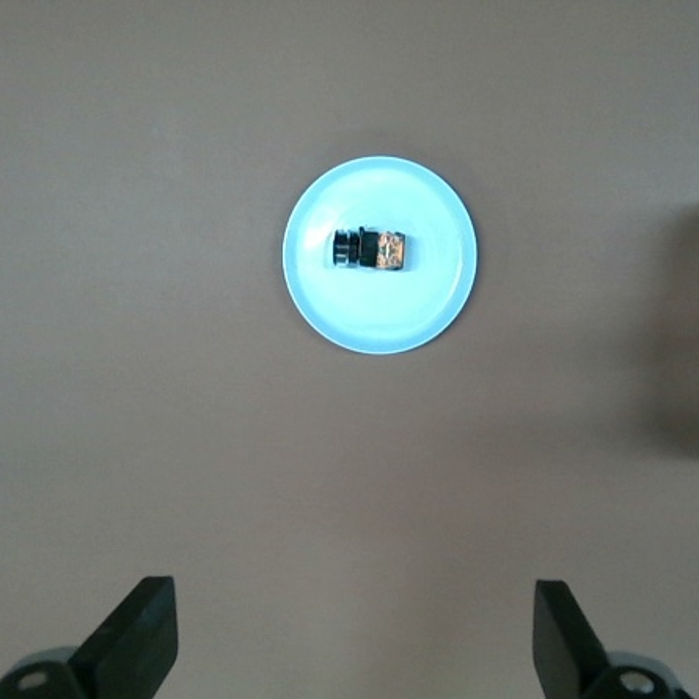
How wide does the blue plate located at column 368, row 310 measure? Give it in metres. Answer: 0.184 metres
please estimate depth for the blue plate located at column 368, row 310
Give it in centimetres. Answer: 60.5 centimetres
